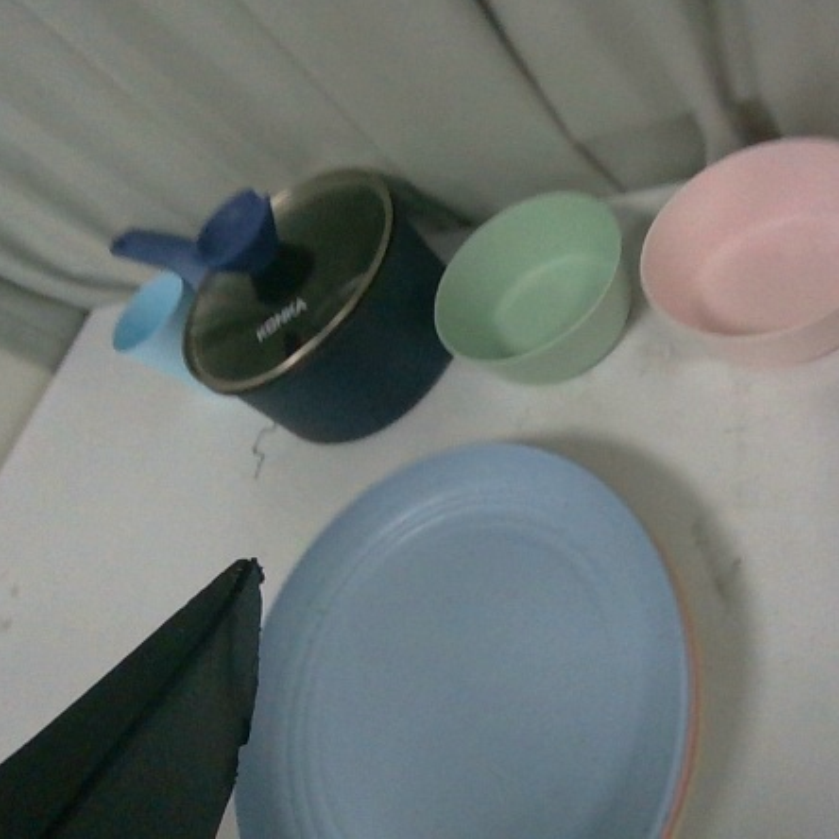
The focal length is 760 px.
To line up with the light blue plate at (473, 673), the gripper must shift left.
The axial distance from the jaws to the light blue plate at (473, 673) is 16.3 centimeters.
